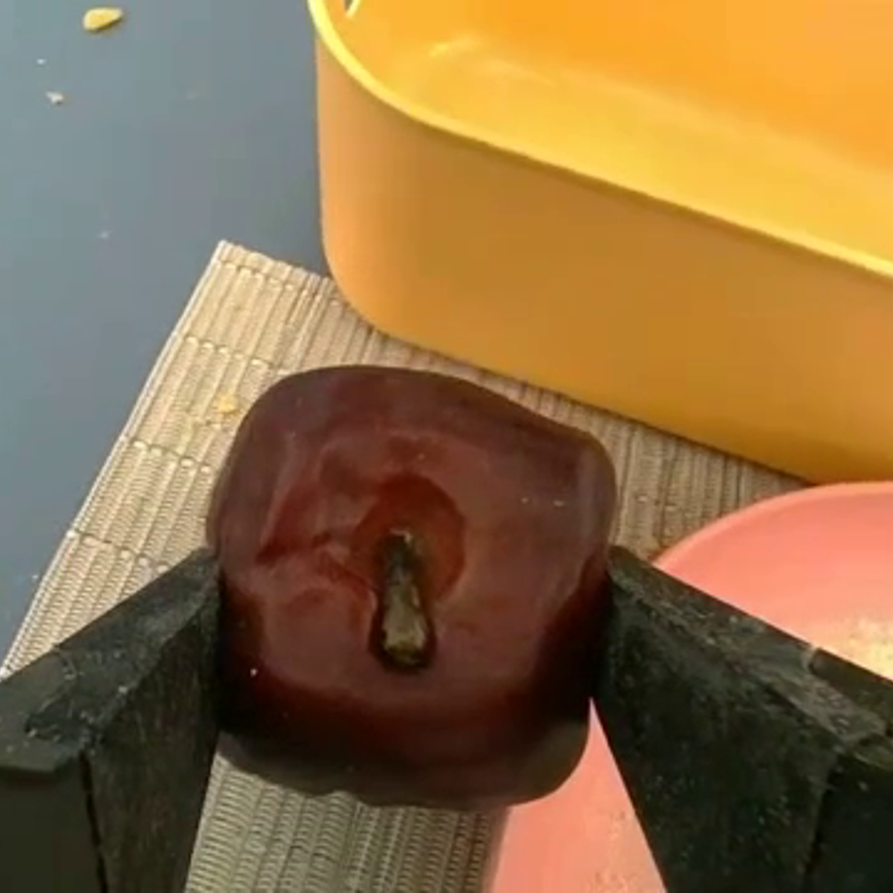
**which one is more distant the pink plate or the orange tray**
The pink plate.

**Looking at this photo, what's the depth of the dark red apple?**
Around 9.4 centimetres.

**Grasp planning: width of the dark red apple?**
Around 4.6 centimetres.

